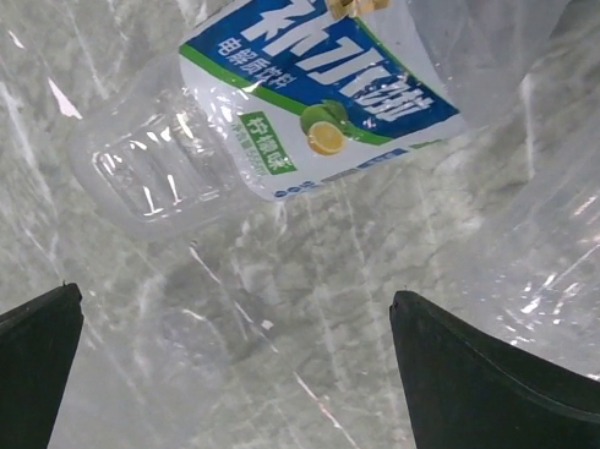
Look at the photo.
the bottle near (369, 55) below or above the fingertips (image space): above
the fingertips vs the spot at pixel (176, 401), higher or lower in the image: higher
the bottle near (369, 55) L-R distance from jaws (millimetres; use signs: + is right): 35
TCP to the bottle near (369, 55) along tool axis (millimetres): 42
